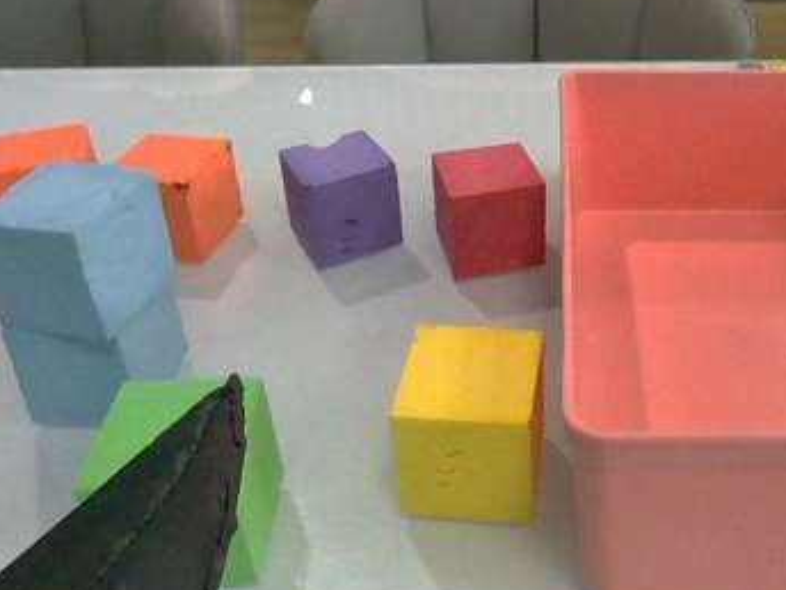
how far till the fingertips are even with the yellow cube at pixel x=467, y=419
Measure in cm. Tell me briefly. -> 20.3 cm.
Before grasping the yellow cube at pixel x=467, y=419, what lateral and vertical alignment move is needed? Measure in cm. Answer in a sentence. -> Move 2.7 cm left and 19.9 cm down.
